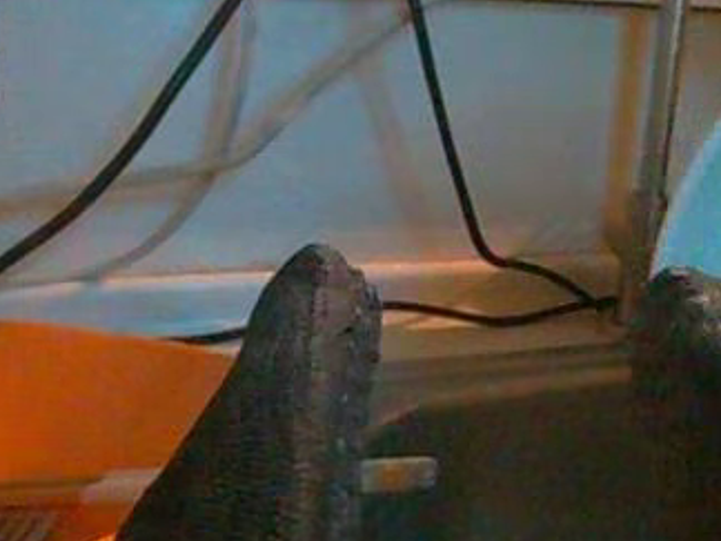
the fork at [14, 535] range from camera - 0.327 m
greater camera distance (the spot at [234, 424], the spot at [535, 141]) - the spot at [535, 141]
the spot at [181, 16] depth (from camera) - 0.489 m
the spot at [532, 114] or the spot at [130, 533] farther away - the spot at [532, 114]
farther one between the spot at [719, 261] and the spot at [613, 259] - the spot at [613, 259]
